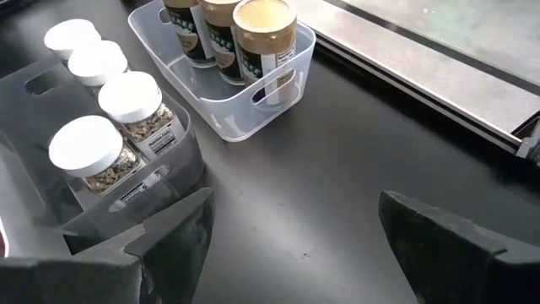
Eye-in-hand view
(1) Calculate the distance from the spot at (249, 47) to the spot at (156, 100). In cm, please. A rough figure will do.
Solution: 10
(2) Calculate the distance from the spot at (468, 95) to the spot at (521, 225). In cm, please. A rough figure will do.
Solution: 18
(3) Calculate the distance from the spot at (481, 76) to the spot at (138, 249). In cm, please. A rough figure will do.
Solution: 46
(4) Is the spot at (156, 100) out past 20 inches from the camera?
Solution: No
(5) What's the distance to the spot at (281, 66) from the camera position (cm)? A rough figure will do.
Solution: 27
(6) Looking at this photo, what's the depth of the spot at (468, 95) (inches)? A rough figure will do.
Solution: 14
